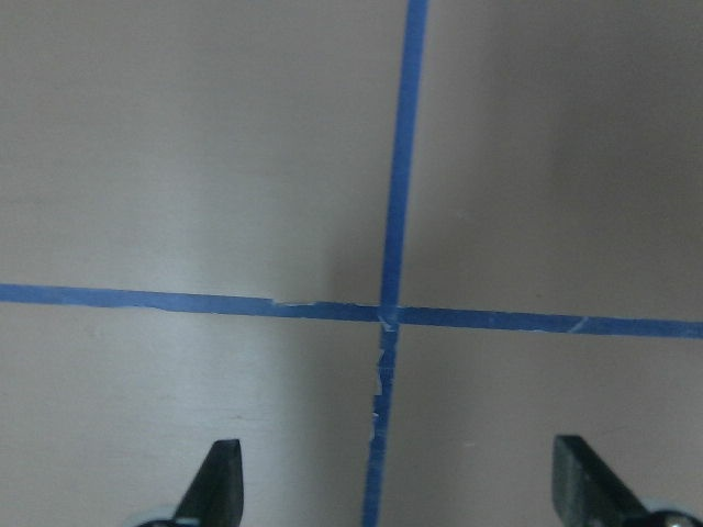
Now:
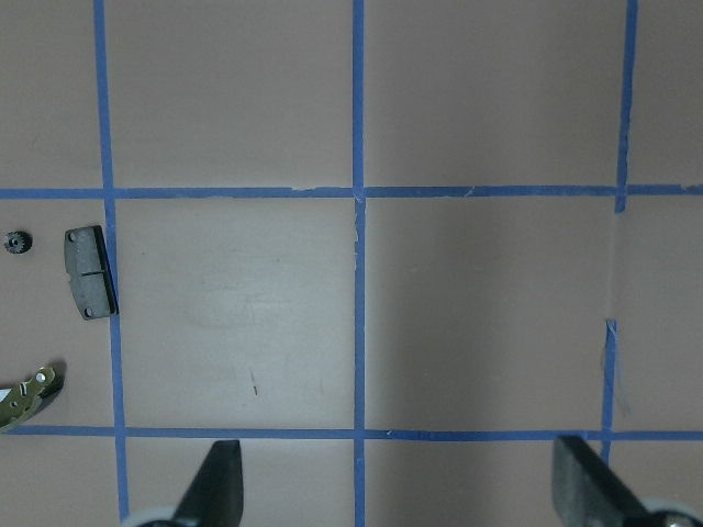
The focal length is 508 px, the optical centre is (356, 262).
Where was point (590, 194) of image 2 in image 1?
out of view
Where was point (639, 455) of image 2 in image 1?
out of view
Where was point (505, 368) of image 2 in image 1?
out of view
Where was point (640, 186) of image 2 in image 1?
out of view
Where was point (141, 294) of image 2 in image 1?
out of view
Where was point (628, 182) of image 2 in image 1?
out of view
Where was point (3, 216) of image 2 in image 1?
out of view
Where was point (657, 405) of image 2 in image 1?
out of view
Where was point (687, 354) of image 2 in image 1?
out of view
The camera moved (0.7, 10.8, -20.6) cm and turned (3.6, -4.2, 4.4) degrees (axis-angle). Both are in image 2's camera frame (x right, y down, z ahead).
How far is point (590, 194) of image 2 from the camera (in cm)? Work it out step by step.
Match in image 1: out of view, so can't triangulate
Depth: about 47.2 cm
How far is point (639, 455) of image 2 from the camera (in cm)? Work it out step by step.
Match in image 1: out of view, so can't triangulate
Depth: about 49.9 cm
